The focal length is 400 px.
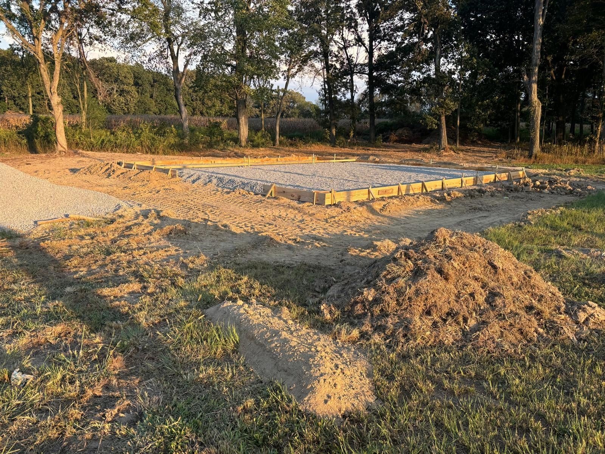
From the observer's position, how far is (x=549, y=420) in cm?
214

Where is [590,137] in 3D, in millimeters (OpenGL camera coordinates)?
(13854, 4297, -19125)

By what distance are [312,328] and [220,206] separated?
5.61 meters

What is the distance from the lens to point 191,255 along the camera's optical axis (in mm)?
5309

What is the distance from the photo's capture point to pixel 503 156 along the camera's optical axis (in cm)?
1984

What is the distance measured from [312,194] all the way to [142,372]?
607 cm

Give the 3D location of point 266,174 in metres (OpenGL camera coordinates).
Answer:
(-1.14, 1.65, -12.57)

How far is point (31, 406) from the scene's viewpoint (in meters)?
2.30

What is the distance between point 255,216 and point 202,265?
275cm

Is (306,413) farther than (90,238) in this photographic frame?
No

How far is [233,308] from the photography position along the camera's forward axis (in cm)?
333

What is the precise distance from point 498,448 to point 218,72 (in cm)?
2090

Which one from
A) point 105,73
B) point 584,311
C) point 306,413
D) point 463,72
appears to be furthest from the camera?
point 105,73

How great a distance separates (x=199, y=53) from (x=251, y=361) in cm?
2084

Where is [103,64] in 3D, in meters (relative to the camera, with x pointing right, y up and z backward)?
(-14.31, 11.69, -28.66)

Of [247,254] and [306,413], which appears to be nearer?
[306,413]

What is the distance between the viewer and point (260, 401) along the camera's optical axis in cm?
233

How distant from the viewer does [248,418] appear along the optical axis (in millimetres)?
2195

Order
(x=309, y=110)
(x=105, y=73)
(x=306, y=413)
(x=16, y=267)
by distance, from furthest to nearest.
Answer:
(x=309, y=110), (x=105, y=73), (x=16, y=267), (x=306, y=413)

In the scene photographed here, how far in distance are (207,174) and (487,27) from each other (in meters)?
23.4

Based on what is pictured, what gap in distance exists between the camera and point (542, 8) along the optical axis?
1920 cm

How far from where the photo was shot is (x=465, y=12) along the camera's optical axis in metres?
26.1
